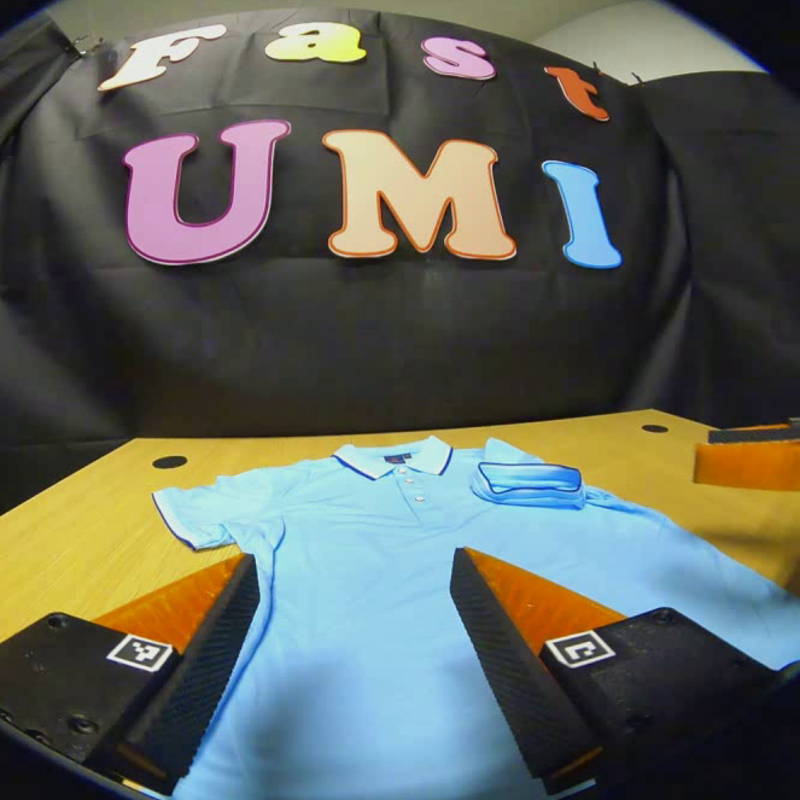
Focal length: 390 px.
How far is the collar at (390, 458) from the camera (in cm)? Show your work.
Actual span: about 14.0 cm
Endpoints: (342, 462), (452, 454)
Apparent span = sqrt((452 - 342)^2 + (462 - 454)^2) = 110 px
Depth = focal length * actual span / apparent span = 390 * 14.0 / 110 = 49.6 cm
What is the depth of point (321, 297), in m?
0.604
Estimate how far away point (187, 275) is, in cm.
57.5
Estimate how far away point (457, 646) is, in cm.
16.2
